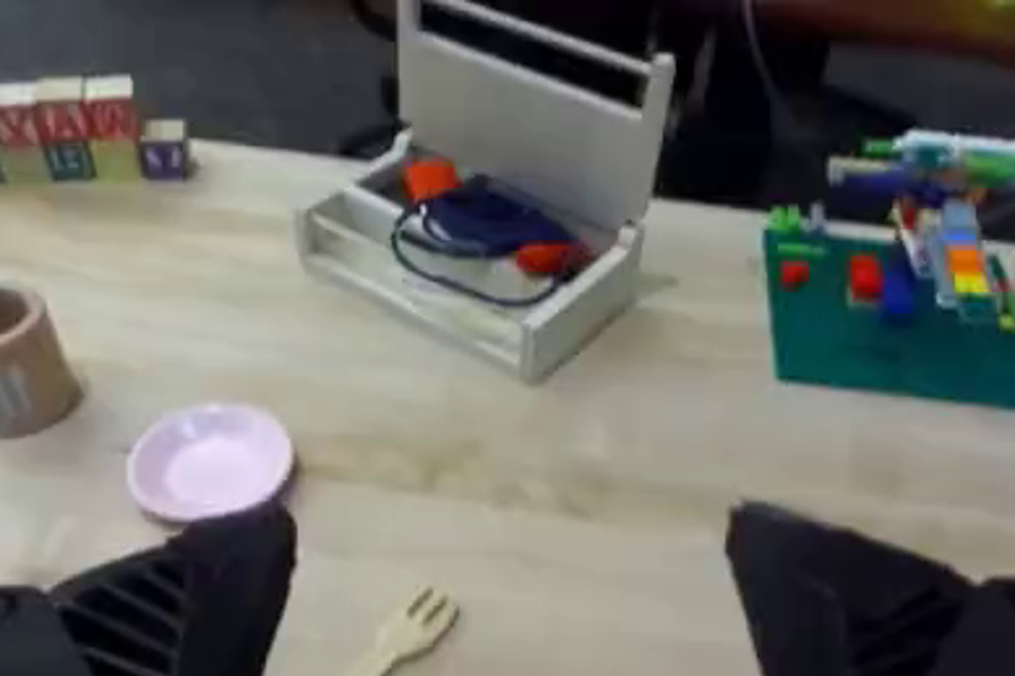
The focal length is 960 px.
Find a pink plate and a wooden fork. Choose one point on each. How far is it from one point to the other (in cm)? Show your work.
Pink plate: at (210, 468), depth ≈ 47.2 cm
Wooden fork: at (410, 630), depth ≈ 41.2 cm
Difference across the image ≈ 12.6 cm
Depth difference = 47.2 - 41.2 = 6.0 cm
Distance = √(difference across the image² + depth difference²) = √(12.6² + 6.0²) = 14.0 cm
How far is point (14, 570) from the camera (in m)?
0.43
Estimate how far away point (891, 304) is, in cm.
57.3
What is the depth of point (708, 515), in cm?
47.3
